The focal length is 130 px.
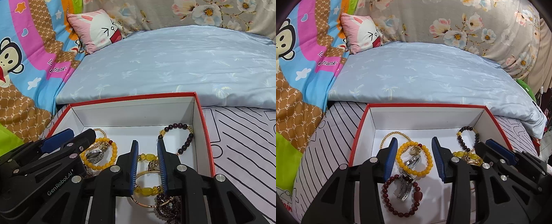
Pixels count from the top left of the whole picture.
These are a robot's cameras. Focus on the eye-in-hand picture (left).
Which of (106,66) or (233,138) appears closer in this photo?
(233,138)

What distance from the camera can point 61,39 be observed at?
537mm

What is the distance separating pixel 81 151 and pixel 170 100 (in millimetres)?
133

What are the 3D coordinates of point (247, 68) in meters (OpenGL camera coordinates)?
(0.302, 0.126, -0.242)

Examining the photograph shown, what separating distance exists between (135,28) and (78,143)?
3.294ft

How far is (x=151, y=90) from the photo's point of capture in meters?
0.24

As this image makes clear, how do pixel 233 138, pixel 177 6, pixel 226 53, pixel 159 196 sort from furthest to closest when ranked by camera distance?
1. pixel 177 6
2. pixel 226 53
3. pixel 233 138
4. pixel 159 196

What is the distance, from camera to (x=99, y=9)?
751 mm

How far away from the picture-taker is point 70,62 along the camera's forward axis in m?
0.48

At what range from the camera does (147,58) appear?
38.8cm

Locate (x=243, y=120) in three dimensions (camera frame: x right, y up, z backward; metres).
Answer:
(0.188, -0.014, -0.170)

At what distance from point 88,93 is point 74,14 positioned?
0.70m

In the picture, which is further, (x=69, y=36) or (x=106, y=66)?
(x=69, y=36)

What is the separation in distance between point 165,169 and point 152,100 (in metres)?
0.12

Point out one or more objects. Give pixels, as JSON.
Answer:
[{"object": "striped sheet", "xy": [260, 149]}]

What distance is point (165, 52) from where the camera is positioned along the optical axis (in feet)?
1.33

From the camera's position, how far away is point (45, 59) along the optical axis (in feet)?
1.41

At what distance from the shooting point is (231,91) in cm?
18.6
